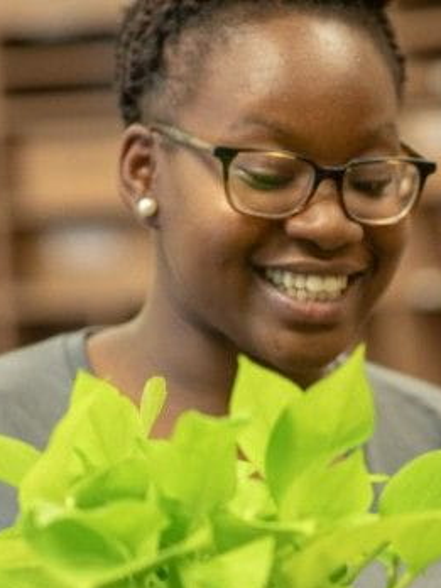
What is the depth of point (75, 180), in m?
7.02
